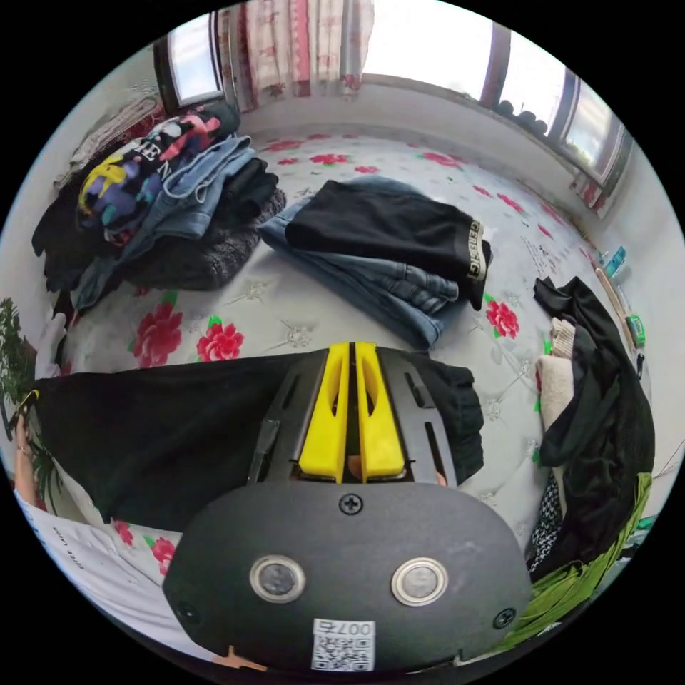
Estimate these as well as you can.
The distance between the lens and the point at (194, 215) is 19.7 cm.
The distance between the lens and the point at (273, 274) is 31.1 cm.
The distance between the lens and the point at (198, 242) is 23.9 cm.
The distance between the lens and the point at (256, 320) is 28.0 cm.
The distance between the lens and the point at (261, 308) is 28.7 cm.
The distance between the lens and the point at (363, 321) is 27.8 cm.
